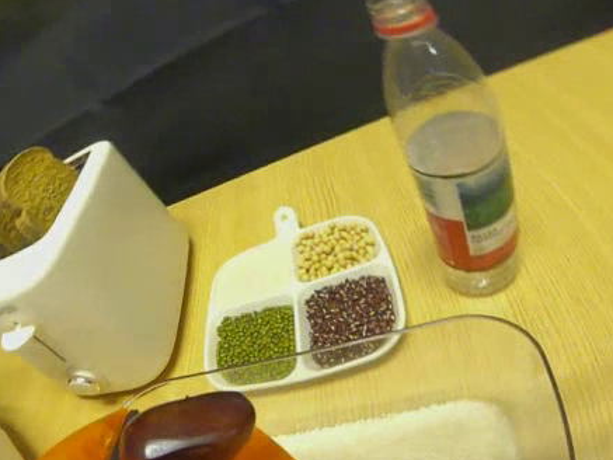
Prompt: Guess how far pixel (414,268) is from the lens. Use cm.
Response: 35.3 cm

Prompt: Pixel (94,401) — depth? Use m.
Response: 0.344 m

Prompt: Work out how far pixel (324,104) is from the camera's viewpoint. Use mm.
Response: 587 mm

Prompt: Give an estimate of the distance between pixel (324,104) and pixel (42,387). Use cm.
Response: 51.9 cm

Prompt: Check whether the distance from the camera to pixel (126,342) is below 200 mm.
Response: no

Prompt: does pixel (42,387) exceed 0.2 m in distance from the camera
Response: yes

